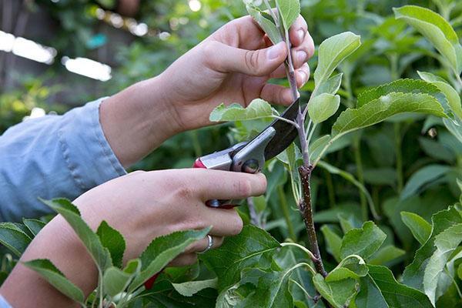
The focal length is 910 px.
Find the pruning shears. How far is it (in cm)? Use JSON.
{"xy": [249, 154], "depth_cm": 77.0}
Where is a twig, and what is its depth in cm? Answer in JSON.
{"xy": [307, 196], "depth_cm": 76.3}
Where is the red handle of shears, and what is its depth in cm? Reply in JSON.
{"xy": [209, 204], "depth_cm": 76.2}
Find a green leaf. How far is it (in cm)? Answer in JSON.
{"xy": [385, 111], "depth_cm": 74.9}
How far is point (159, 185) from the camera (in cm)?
72.8
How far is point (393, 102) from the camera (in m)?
0.739
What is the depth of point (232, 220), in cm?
76.0
